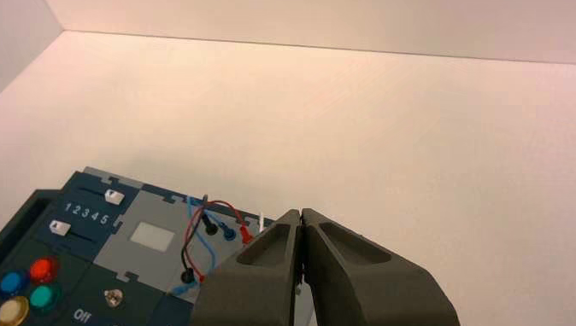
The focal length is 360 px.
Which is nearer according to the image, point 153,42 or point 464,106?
point 464,106

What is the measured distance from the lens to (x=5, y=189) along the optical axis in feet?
1.90

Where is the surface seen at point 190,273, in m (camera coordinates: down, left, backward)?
(0.111, 0.098, -0.364)

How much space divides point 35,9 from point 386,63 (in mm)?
788

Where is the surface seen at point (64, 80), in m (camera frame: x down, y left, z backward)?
(-0.172, 0.465, -0.739)

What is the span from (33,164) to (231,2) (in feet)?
1.48

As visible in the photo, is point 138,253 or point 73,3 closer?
point 138,253

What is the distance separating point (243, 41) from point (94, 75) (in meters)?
0.32

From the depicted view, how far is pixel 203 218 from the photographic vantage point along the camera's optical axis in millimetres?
399

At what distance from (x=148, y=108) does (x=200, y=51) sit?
0.552 feet

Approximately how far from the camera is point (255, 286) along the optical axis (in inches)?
3.09

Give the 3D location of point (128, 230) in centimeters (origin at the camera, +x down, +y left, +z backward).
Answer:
(7.7, 18.2, -41.0)

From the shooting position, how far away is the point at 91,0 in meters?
0.77

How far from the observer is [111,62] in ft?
2.46

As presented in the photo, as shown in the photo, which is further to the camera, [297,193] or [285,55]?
[285,55]

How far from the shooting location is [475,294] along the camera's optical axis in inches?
15.50

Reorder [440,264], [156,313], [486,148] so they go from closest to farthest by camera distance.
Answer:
1. [156,313]
2. [440,264]
3. [486,148]

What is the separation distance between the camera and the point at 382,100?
578mm

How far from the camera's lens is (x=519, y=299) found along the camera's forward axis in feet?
1.26

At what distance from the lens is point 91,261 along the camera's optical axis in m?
0.40

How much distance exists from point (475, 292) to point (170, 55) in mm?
664

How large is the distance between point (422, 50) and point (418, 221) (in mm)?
337

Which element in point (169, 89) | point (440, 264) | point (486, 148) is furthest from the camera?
point (169, 89)
